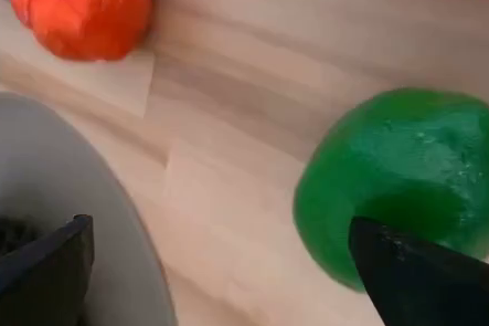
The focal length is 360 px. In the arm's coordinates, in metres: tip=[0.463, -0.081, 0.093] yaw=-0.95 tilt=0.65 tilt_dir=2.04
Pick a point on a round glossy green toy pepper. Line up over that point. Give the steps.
Round glossy green toy pepper: pixel (412, 182)
Where the gripper would land: (321, 167)
Error right in the picture ≈ 0.045 m
Error up in the picture ≈ 0.016 m, after correcting for the viewing angle (in raw pixels, the point is below the landing spot)
Picture right, in the arm's axes = (cos(yaw), sin(yaw)) = (cos(-0.95), sin(-0.95)) = (0.582, -0.813)
Picture up, in the arm's axes = (-sin(yaw), cos(yaw)) = (0.813, 0.582)
Move = error right · picture right + error up · picture up = 0.045 · (0.582, -0.813) + 0.016 · (0.813, 0.582) = (0.039, -0.027) m
Goal = tip + move = (0.463, -0.081) + (0.039, -0.027) = (0.502, -0.108) m
Distance to move = √(0.039² + (-0.027)²) = 0.047 m
Lined up already (within 0.02 m)? 0.047 ≥ 0.02, so no
